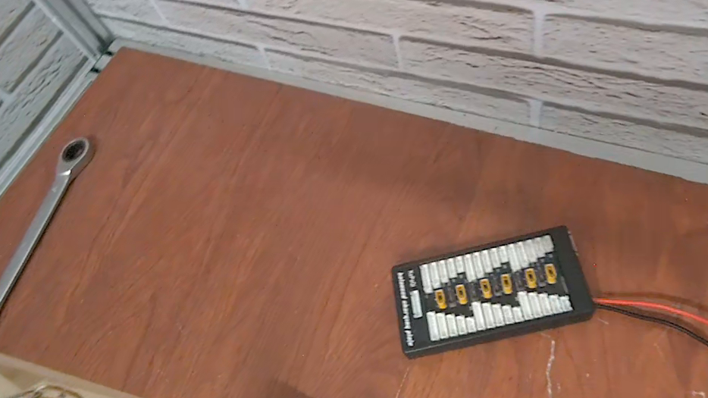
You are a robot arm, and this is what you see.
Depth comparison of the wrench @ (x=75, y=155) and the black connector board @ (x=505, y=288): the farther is the wrench.
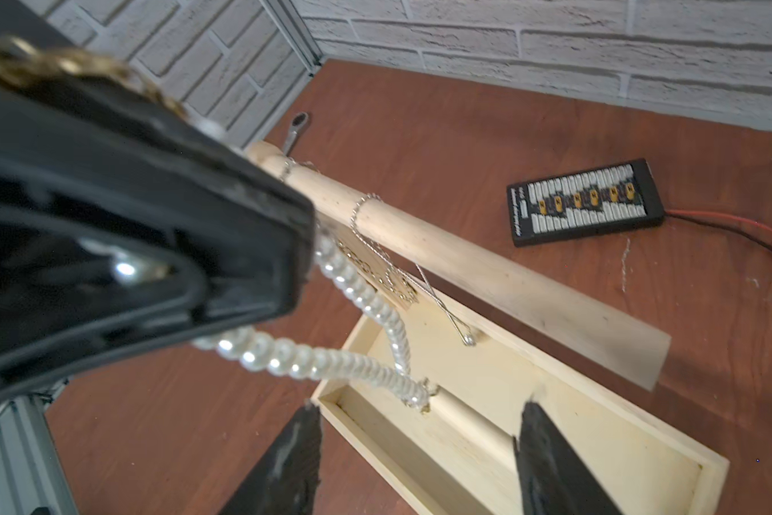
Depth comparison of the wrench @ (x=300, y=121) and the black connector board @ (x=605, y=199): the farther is the wrench.
